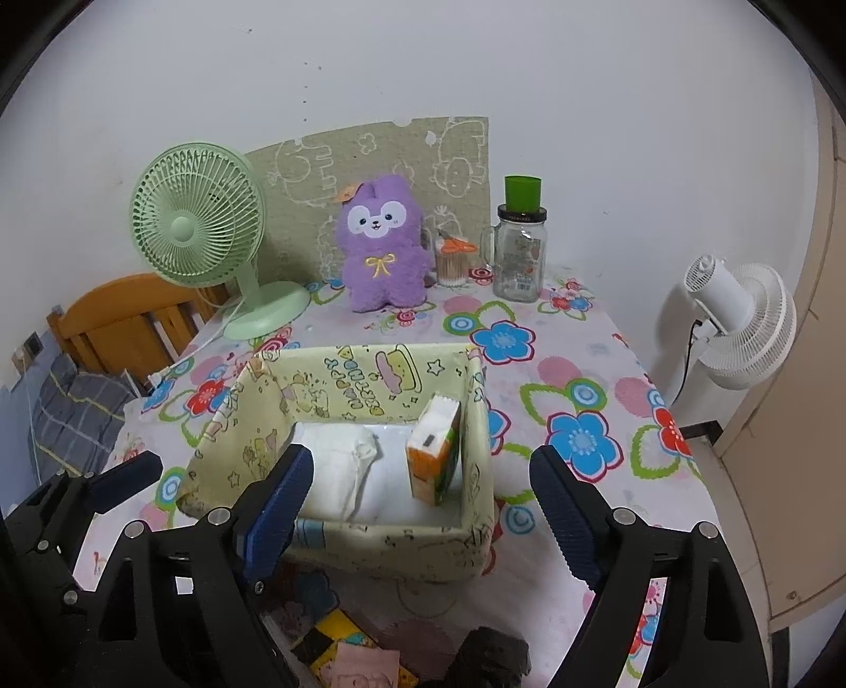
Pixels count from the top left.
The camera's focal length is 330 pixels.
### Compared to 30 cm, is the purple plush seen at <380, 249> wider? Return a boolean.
False

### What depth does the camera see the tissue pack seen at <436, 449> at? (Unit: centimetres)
19.7

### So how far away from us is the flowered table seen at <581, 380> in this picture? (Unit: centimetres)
33.8

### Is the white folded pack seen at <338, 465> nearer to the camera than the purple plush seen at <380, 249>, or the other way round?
white folded pack

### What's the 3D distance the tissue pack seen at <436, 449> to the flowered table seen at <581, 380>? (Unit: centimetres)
22.5

